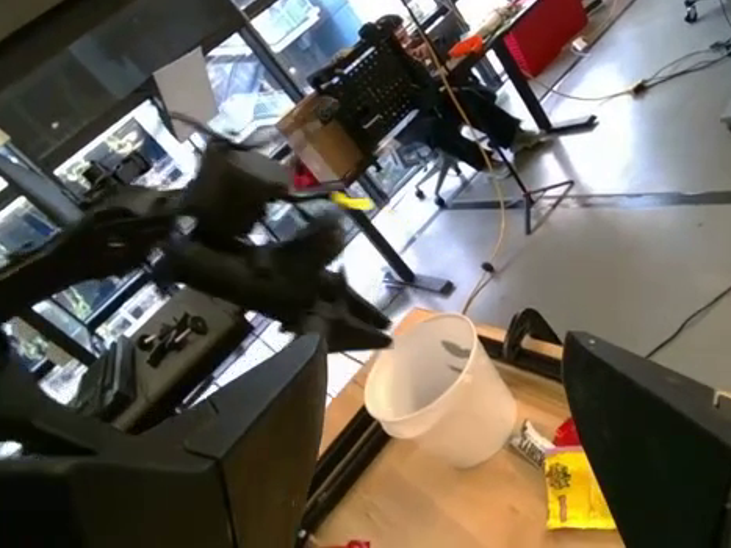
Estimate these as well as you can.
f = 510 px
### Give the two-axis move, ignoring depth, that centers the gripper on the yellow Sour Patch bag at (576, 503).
Just 14.0 cm to the right and 29.5 cm down.

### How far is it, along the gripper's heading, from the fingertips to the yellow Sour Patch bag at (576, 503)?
24.7 cm from the fingertips.

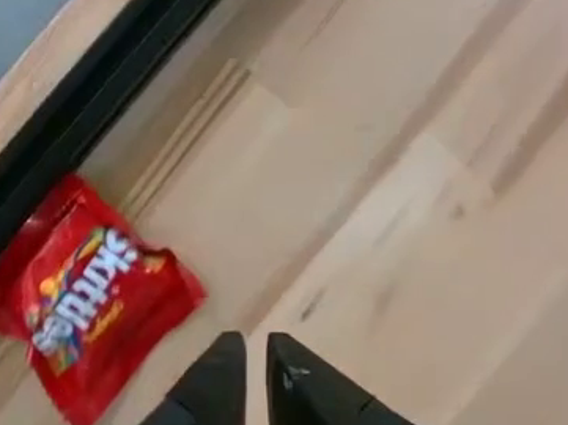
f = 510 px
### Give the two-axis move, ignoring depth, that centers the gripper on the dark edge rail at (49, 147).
Just 7.1 cm to the left and 3.4 cm up.

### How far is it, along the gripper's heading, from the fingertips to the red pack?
7.6 cm from the fingertips.

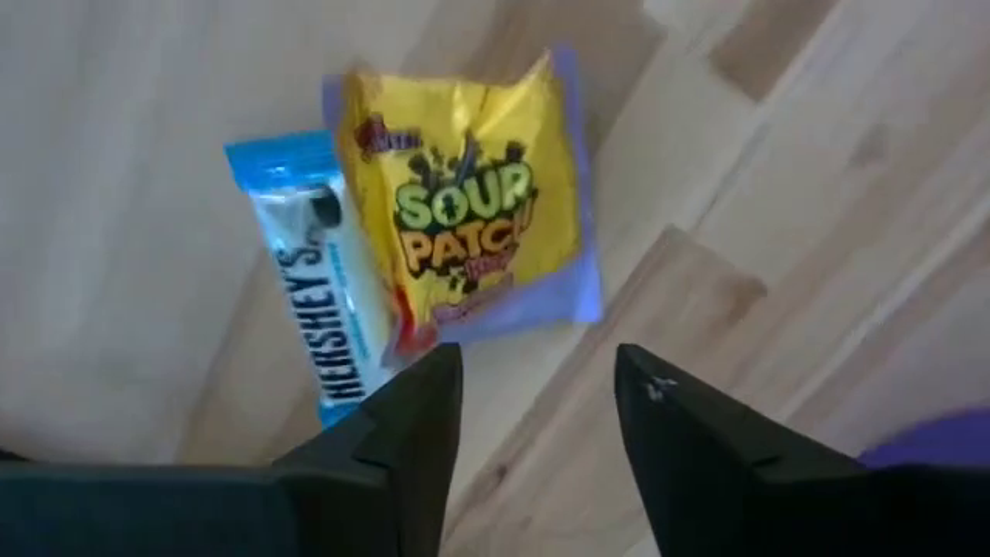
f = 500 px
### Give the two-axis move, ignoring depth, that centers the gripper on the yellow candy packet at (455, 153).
Just 2.0 cm to the left and 4.4 cm up.

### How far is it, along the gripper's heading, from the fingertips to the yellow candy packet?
2.2 cm from the fingertips.

